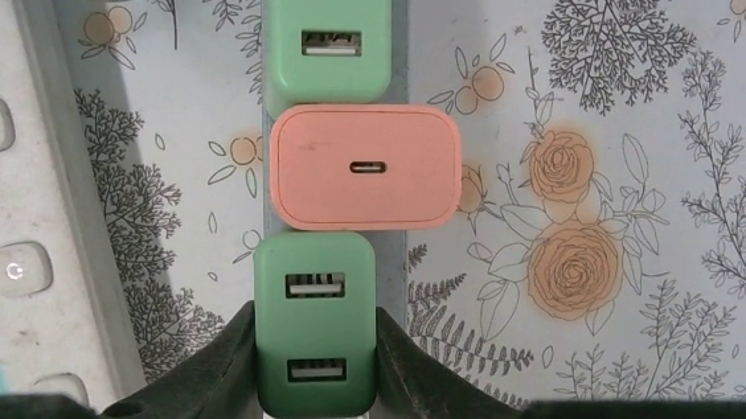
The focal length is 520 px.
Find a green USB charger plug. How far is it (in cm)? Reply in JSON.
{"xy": [315, 278], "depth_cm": 11.4}
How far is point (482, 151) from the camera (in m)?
0.193
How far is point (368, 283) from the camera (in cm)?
11.3
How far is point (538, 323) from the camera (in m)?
0.206
